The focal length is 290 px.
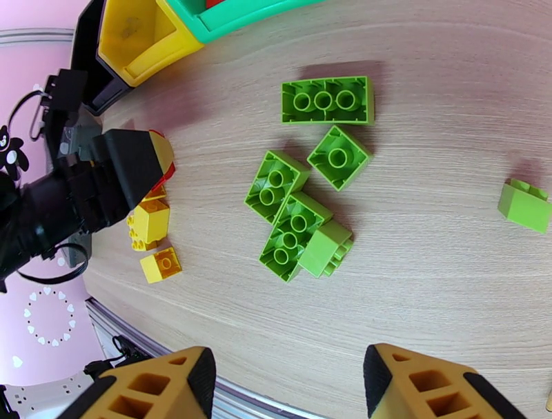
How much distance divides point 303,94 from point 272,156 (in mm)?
53

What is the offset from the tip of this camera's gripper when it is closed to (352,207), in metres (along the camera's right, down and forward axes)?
(0.048, -0.056, 0.120)

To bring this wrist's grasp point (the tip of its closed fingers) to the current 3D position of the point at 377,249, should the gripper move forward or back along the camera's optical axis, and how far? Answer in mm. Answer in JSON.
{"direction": "forward", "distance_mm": 117}

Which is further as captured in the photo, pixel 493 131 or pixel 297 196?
pixel 297 196

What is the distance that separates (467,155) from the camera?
16.0 centimetres

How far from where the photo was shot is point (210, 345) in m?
0.337

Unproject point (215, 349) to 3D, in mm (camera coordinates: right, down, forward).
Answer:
(-88, 168, 333)

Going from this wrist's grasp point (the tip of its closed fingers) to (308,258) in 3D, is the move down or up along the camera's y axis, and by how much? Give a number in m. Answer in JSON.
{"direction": "up", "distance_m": 0.020}

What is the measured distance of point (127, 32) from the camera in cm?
24.3

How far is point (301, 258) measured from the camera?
20.4cm

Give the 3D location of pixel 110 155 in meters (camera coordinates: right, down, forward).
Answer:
(-0.123, -0.043, 0.173)

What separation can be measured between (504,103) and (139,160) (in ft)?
0.846

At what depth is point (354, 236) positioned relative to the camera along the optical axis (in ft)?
0.703

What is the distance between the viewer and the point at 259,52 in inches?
8.70

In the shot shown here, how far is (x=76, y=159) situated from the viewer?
0.550ft

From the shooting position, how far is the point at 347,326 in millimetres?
232

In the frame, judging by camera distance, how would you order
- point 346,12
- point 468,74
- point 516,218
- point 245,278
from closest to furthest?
point 516,218
point 468,74
point 346,12
point 245,278

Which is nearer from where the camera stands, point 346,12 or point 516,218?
point 516,218

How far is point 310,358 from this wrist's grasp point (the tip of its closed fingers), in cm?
19.3

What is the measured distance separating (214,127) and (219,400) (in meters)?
0.383

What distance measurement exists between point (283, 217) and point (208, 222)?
4.05 inches

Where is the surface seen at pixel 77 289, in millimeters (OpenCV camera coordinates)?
(-559, 196, 604)

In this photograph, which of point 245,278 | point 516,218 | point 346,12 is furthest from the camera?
point 245,278

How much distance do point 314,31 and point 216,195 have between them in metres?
0.175

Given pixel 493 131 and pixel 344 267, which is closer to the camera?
pixel 493 131

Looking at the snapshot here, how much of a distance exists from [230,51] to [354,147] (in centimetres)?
15.3

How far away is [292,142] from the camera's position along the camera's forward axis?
0.737 feet
